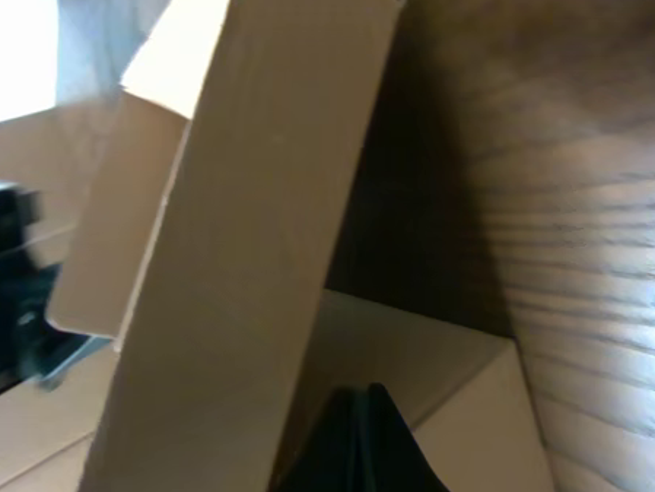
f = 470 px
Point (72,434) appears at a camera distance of 0.89 m.
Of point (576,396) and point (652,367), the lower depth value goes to point (652,367).
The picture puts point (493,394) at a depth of 0.14 m.
